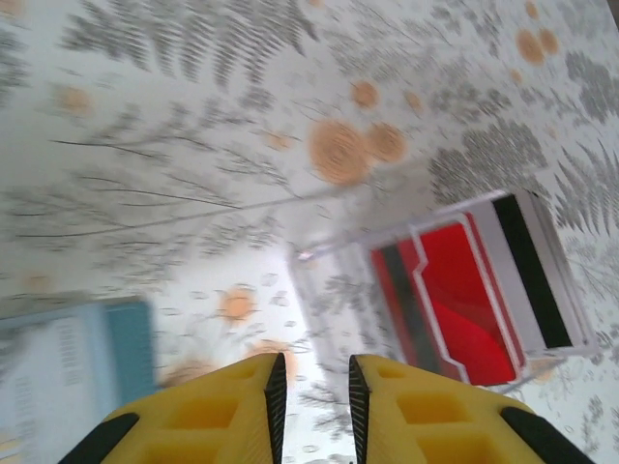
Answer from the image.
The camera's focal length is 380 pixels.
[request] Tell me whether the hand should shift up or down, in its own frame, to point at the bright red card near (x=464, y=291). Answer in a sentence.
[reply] In the gripper frame, the vertical direction toward the bright red card near (x=464, y=291) is down.
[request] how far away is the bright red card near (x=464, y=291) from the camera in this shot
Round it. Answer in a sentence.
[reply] The depth of the bright red card near (x=464, y=291) is 0.20 meters.
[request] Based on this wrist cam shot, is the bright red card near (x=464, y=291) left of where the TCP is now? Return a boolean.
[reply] false
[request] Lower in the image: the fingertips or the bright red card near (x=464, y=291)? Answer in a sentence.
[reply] The fingertips are lower in the image.
